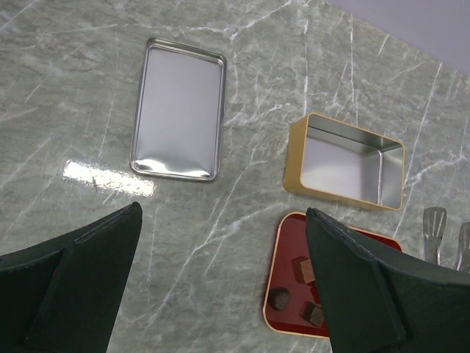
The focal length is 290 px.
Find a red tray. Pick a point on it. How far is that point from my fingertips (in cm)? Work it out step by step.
Where the fingertips would meet: pixel (222, 212), depth: about 14.9 cm
Red tray: pixel (291, 246), depth: about 43.3 cm
Forward = object depth - fingertip depth = 43.3 - 14.9 = 28.4 cm
Right of the fingertips: about 9.2 cm
Down from the fingertips: about 8.5 cm
Total distance = sqrt(forward^2 + right^2 + down^2) = sqrt(28.4^2 + 9.2^2 + 8.5^2) = 31.0 cm
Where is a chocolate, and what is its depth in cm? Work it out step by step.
Location: (280, 296)
Edges: (279, 287), (279, 310)
Span in the image = 310 - 287 = 23 px
Real span: about 3.1 cm
Distance = focal length * real span / span in the image = 290 * 3.1 / 23 = 39.1 cm
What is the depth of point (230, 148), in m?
0.427
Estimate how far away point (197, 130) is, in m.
0.412
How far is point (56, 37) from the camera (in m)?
0.368
